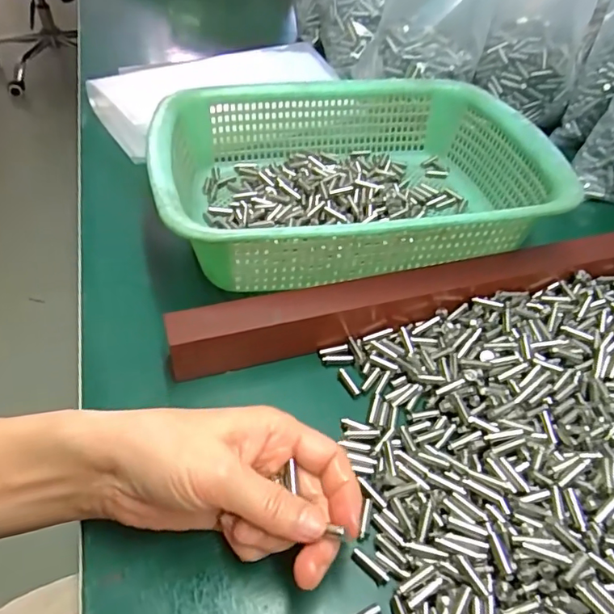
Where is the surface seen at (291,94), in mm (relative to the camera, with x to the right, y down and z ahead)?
(-14, -194, 468)

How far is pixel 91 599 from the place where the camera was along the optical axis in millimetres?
240

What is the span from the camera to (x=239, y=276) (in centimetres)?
35.1

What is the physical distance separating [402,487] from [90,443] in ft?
0.525

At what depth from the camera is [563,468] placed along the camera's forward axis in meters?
0.271

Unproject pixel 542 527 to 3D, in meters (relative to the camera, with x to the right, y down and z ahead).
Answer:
(0.117, 0.110, 0.254)

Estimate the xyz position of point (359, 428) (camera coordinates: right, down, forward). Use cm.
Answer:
(3.1, 7.2, 30.4)

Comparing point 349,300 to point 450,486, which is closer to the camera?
point 450,486

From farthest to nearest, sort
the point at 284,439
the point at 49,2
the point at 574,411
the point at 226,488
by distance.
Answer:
1. the point at 49,2
2. the point at 574,411
3. the point at 284,439
4. the point at 226,488

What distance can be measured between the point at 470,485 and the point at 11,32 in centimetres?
284.5

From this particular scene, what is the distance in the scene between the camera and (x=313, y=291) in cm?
33.8

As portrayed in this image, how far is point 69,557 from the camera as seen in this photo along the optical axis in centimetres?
46.9

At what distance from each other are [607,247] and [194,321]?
31.2cm

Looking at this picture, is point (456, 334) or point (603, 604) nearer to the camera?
point (603, 604)

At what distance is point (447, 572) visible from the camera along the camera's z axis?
0.248m

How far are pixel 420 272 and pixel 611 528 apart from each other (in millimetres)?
184

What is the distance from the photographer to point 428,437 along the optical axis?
29.9 cm

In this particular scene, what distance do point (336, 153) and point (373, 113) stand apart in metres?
0.050

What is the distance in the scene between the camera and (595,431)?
29.5cm

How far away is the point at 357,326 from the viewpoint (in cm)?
35.1

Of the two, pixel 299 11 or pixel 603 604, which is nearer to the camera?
pixel 603 604

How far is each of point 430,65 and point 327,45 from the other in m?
0.193

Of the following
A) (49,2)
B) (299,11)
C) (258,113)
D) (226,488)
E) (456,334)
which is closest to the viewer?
(226,488)
